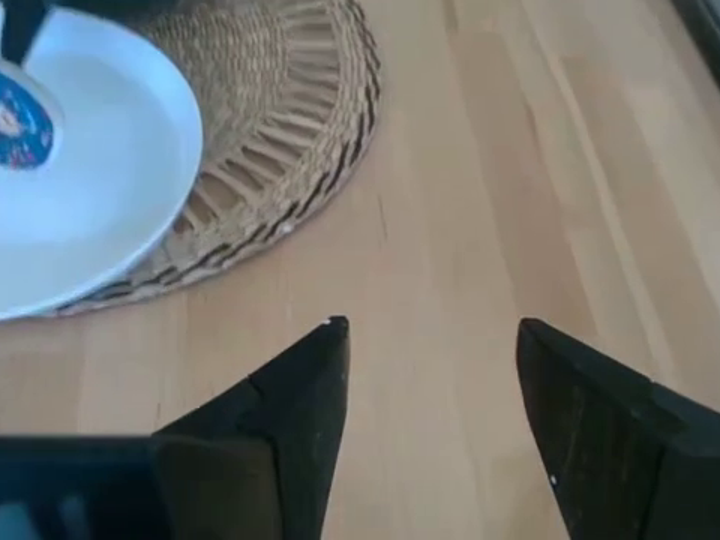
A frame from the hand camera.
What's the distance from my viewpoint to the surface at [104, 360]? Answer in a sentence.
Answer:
It's about 9.8 inches away.
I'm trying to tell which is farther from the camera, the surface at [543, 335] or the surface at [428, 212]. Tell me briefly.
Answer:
Farther: the surface at [428, 212]
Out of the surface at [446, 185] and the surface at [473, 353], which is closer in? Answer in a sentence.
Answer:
That's the surface at [473, 353].
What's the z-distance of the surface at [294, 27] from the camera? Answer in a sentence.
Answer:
It's roughly 14.2 inches from the lens.
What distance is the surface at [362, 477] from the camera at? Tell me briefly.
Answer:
Around 9.5 inches.
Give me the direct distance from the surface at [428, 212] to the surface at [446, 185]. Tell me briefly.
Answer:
roughly 1.0 inches
